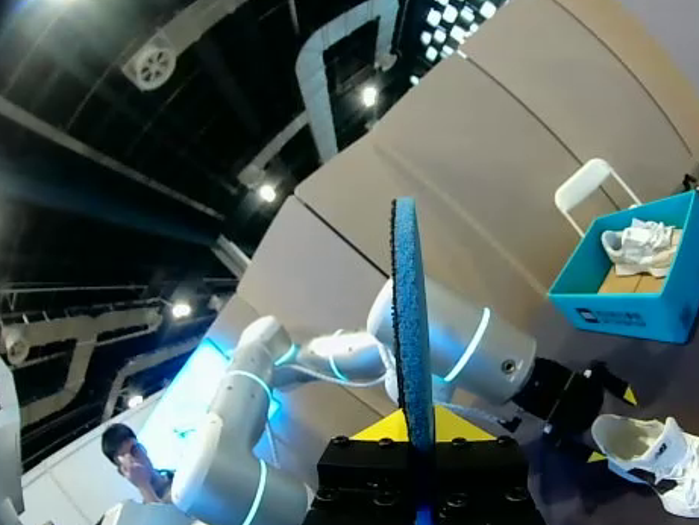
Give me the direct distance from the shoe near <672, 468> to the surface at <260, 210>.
approx. 6199 mm
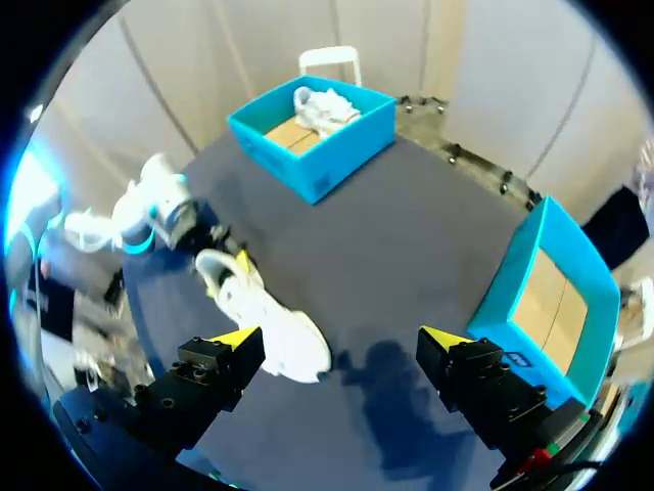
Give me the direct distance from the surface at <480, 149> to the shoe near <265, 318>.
approx. 1819 mm
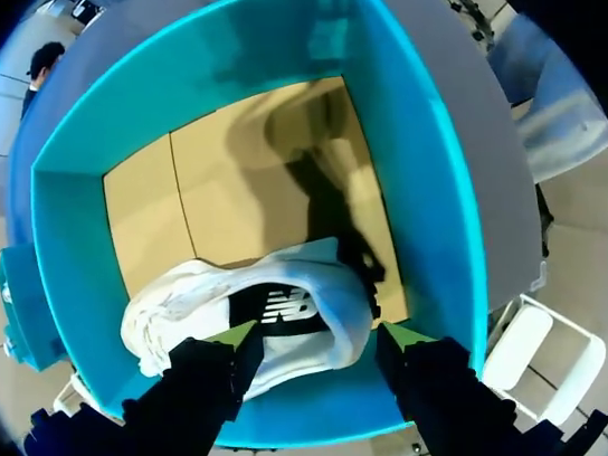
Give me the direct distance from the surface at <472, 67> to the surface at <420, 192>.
approx. 262 mm
